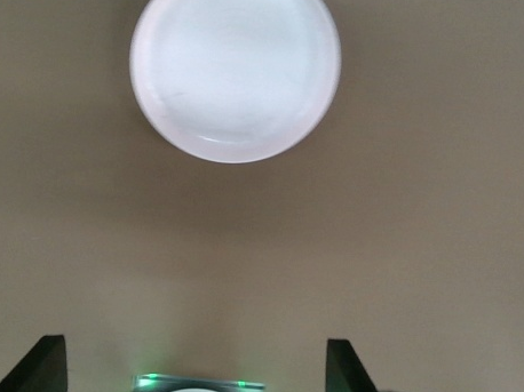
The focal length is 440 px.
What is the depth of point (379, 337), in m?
0.60
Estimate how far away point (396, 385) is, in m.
0.66
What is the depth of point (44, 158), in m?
0.46
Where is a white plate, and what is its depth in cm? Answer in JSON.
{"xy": [235, 52], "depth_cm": 40.4}
